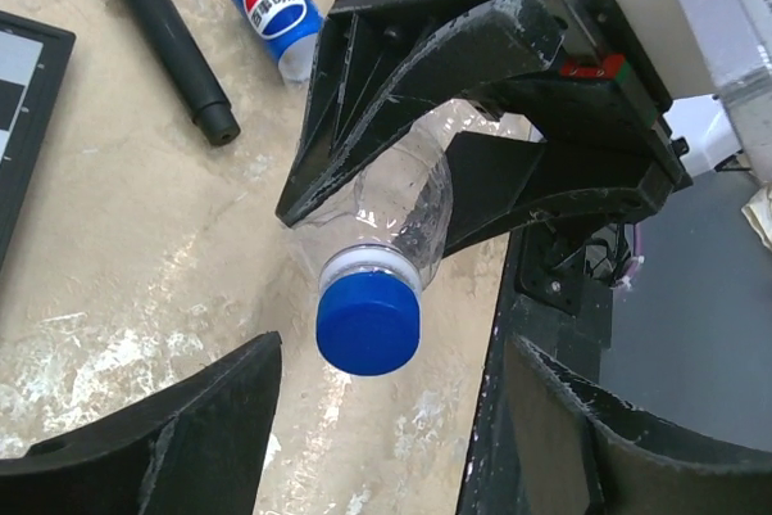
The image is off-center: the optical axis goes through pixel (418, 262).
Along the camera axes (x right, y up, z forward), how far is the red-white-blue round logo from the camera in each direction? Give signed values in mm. (-110, 196, 378)
